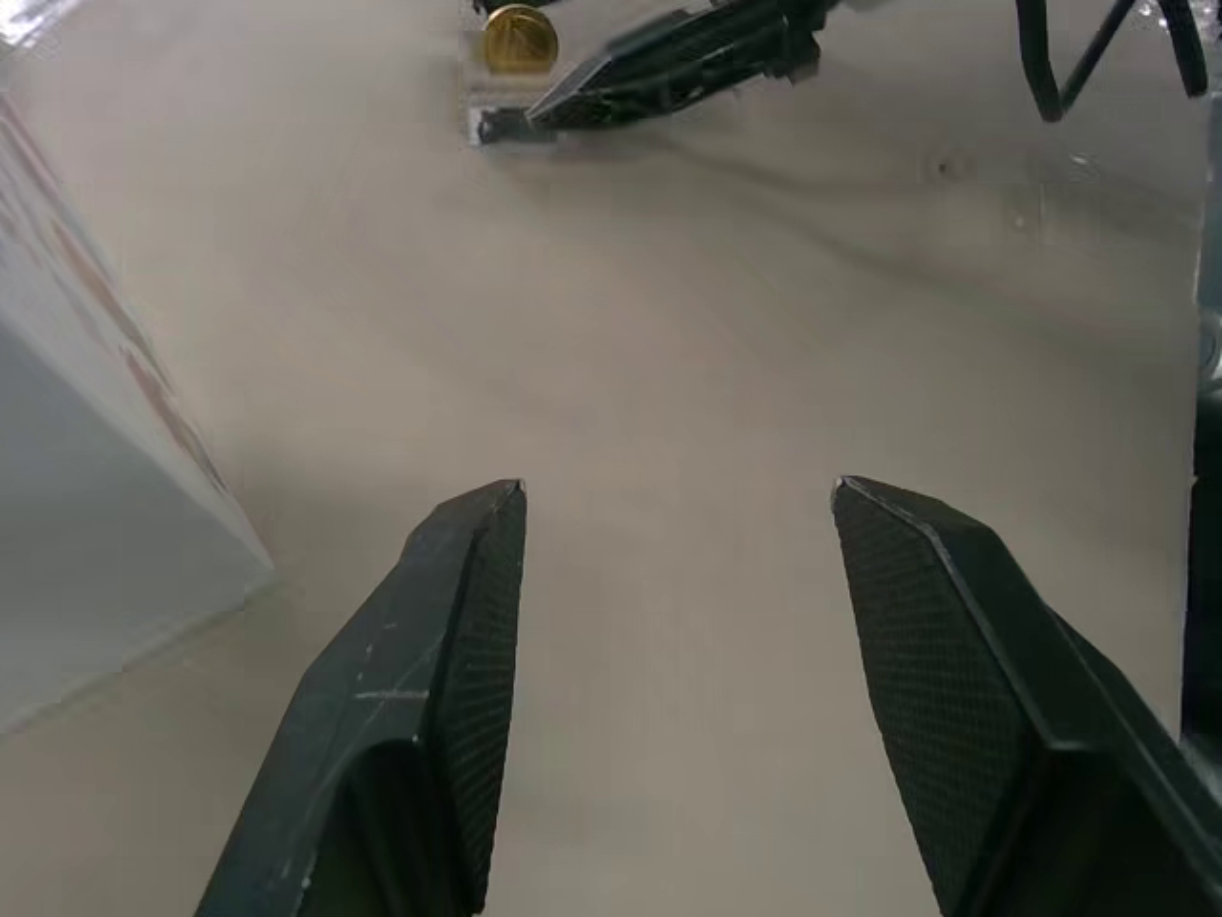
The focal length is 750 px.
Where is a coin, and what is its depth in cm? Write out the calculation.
Location: (518, 35)
Edges: (482, 41), (558, 41)
Span in the image = 558 − 482 = 76 px
Actual span ≈ 2.2 cm
Depth = focal length × actual span ÷ span in the image = 750 × 2.2 ÷ 76 = 21.7 cm
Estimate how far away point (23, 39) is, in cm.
21.6
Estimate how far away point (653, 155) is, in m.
0.238
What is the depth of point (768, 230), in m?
0.233
